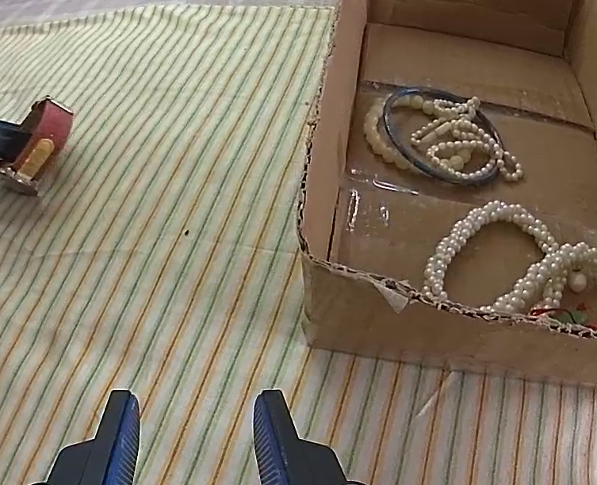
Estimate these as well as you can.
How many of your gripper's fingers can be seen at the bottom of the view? Two
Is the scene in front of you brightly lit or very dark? Brightly lit
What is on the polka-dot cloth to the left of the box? The cloth is striped, not polka-dot, and a red, dark and yellowish object is on it to the left of the box.
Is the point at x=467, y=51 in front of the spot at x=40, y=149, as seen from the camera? no
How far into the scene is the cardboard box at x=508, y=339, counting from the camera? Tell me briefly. About 14.0cm.
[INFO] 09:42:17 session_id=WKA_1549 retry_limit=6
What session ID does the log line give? WKA_1549
